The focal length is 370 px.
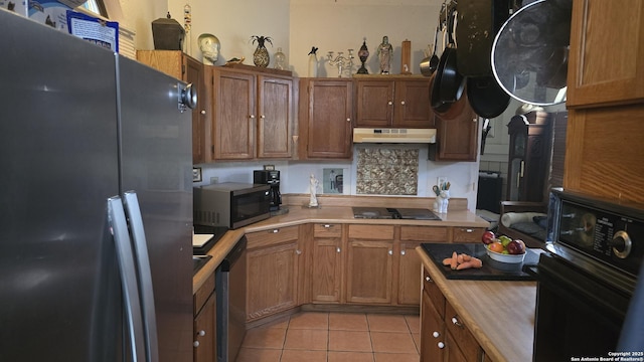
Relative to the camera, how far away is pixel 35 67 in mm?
519

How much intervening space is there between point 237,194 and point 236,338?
1.03 m

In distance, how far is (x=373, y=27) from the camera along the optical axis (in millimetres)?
3801

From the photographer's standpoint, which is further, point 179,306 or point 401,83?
point 401,83

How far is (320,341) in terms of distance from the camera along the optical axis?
300 centimetres

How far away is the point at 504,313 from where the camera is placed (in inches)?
56.7

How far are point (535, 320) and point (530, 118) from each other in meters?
5.02

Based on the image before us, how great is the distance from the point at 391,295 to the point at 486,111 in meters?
1.97

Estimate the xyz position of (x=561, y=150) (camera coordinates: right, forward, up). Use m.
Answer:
(2.99, 4.66, 0.38)

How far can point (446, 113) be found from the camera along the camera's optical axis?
2316 mm

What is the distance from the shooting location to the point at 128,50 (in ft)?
7.58

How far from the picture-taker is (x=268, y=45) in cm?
369

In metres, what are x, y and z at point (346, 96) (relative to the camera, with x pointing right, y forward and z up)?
(0.23, 3.55, 0.81)

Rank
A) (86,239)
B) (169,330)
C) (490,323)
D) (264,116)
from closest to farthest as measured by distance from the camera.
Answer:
1. (86,239)
2. (169,330)
3. (490,323)
4. (264,116)

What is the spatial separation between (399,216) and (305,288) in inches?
43.0

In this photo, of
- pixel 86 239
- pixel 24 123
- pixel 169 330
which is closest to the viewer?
pixel 24 123

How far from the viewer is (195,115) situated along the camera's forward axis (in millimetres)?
2701

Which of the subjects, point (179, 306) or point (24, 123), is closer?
point (24, 123)

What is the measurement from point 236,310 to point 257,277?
526mm

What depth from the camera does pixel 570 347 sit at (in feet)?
2.47

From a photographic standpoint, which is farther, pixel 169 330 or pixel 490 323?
pixel 490 323

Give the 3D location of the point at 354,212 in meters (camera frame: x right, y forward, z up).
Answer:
(0.32, 3.64, -0.31)

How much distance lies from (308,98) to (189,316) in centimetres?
262
